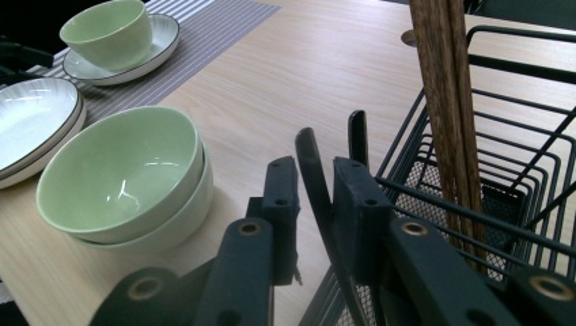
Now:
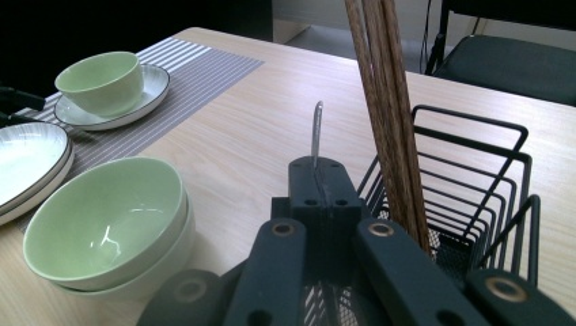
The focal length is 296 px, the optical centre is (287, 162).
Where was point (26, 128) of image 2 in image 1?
[36, 84]
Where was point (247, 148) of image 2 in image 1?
[265, 100]
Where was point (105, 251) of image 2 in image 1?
[122, 205]
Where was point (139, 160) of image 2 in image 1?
[149, 110]
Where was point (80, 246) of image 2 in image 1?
[96, 200]
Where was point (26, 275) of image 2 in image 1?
[49, 229]
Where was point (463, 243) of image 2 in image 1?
[511, 196]
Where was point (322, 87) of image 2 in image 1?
[345, 32]
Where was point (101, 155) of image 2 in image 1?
[113, 111]
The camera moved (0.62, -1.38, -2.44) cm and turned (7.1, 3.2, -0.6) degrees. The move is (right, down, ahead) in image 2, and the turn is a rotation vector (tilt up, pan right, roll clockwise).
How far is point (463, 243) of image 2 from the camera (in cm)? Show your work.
Same point in image 1: (511, 196)
Lens distortion: small
Corrected for the turn = (511, 196) rotated by (-7.1, -3.2, 0.6) degrees = (490, 234)
Disparity in x = 490 - 463 = 27 px
Pixels from centre = 490 - 287 = 203 px
Depth = (focal length · move right - pixels from centre · move ahead) / disparity = (296 · 0.62 - 203 · (-2.44)) / 27 = (183.52 - (-495.32)) / 27 = 678.84 / 27 = 25.1 cm
